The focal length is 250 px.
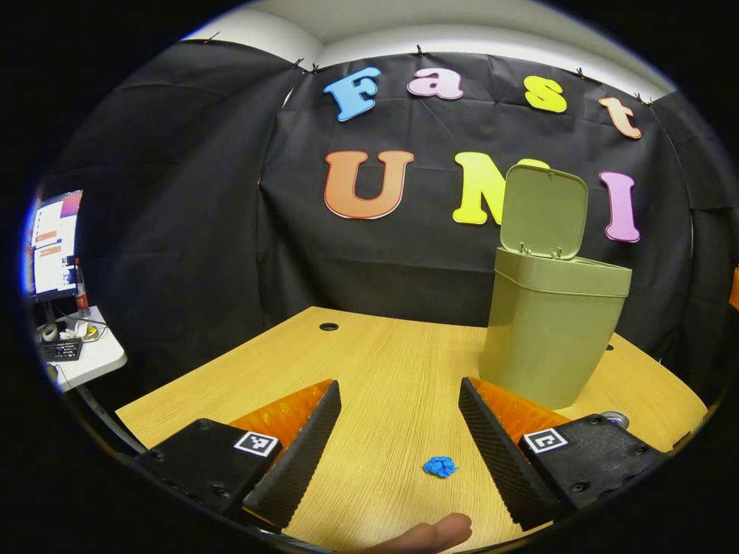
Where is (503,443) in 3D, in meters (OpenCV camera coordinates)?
(0.050, 0.075, 0.064)

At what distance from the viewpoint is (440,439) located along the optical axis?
24.9cm

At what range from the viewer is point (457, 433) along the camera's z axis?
25.6 cm

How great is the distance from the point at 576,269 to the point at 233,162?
3.100ft

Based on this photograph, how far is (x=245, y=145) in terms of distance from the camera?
68.6 centimetres

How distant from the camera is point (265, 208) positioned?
2.632ft

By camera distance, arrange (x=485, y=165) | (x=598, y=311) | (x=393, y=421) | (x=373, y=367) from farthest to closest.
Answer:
(x=485, y=165), (x=373, y=367), (x=393, y=421), (x=598, y=311)

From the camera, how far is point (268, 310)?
0.839 meters

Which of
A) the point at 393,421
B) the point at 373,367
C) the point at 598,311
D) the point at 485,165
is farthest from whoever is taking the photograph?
the point at 485,165

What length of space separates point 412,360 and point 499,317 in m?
0.221

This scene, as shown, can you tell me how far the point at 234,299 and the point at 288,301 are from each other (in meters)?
0.195

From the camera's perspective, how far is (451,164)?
690 mm

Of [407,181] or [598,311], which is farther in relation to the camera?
[407,181]

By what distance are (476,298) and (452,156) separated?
540mm

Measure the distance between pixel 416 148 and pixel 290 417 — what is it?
0.849 m

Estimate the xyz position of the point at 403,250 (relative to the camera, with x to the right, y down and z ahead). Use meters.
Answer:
(0.104, -0.093, 0.747)

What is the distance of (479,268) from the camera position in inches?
27.90

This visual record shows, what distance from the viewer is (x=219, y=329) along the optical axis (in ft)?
2.252

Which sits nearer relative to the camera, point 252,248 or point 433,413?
point 433,413

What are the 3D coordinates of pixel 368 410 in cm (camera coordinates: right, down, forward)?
(-0.8, 22.5, 31.8)

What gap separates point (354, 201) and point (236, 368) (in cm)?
62.5

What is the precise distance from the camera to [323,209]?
30.31 inches

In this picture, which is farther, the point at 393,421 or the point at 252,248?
the point at 252,248
